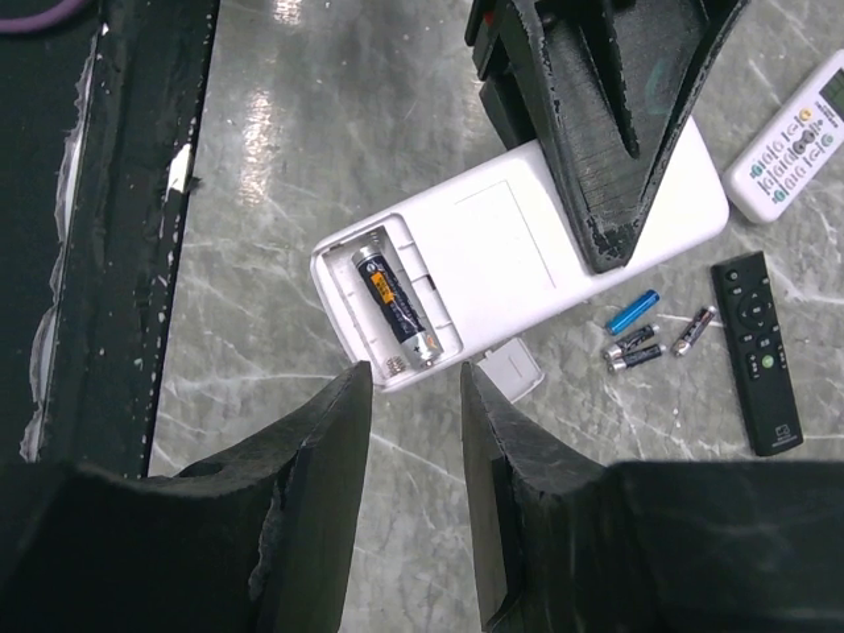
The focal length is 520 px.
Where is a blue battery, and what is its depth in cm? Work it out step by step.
Location: (646, 302)
Opposite edges: (609, 331), (656, 293)
Apparent size = √((656 − 609)² + (331 − 293)²) = 60 px
True size ≈ 4.4 cm
Depth = focal length × true size ÷ apparent size = 520 × 4.4 ÷ 60 = 38.1 cm
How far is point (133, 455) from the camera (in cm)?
33.1
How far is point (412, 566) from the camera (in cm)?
36.5
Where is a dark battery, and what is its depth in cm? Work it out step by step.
Location: (379, 277)
Opposite edges: (360, 248), (431, 364)
Apparent size = √((431 − 360)² + (364 − 248)²) = 136 px
True size ≈ 4.3 cm
Depth = focal length × true size ÷ apparent size = 520 × 4.3 ÷ 136 = 16.4 cm
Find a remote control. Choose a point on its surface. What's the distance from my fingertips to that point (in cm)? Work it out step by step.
Where the fingertips would meet: at (413, 378), depth ≈ 14.9 cm
Remote control: at (743, 282), depth ≈ 37.3 cm
Forward = object depth − fingertip depth = 37.3 − 14.9 = 22.4 cm
Right of the fingertips ≈ 23.1 cm
Down from the fingertips ≈ -4.1 cm
Distance = √(forward² + right² + down²) = √(22.4² + 23.1² + (-4.1)²) = 32.4 cm
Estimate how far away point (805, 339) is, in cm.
39.8
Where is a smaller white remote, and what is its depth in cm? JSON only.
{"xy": [805, 135], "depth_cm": 36.1}
